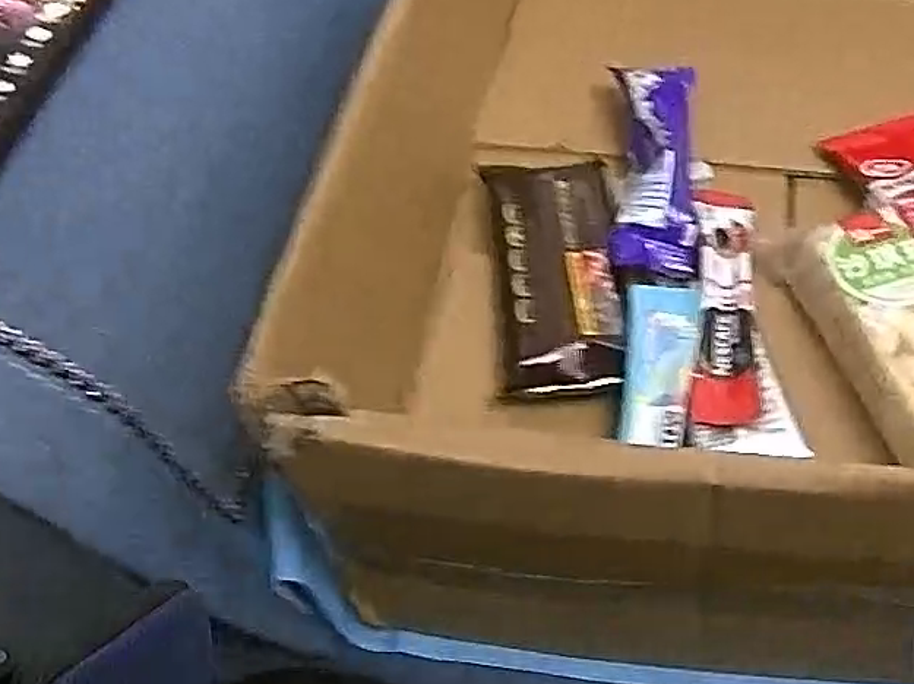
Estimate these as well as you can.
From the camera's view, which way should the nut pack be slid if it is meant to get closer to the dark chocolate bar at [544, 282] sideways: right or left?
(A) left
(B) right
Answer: A
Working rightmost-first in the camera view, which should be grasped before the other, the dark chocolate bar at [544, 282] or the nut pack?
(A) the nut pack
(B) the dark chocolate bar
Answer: A
